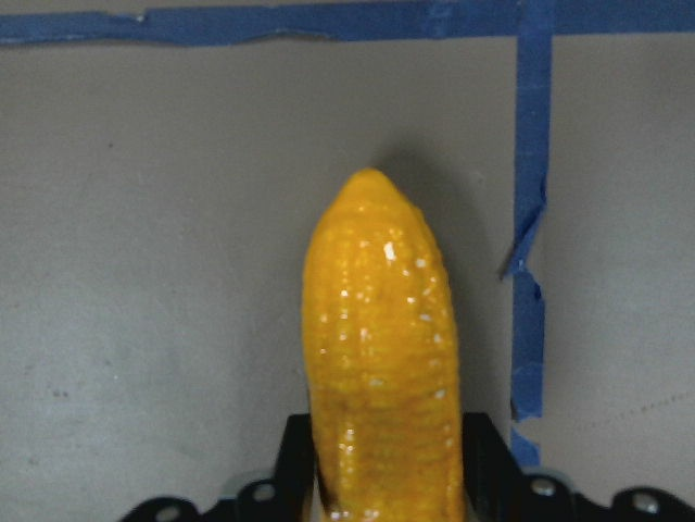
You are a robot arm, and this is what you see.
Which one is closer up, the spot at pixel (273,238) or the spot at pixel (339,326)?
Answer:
the spot at pixel (339,326)
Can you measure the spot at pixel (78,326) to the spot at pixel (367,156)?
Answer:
9.8 cm
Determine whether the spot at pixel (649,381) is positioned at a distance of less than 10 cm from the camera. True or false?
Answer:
false
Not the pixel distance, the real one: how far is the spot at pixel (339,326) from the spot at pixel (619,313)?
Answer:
9.1 cm
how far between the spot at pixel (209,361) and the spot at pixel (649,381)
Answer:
13.8 cm
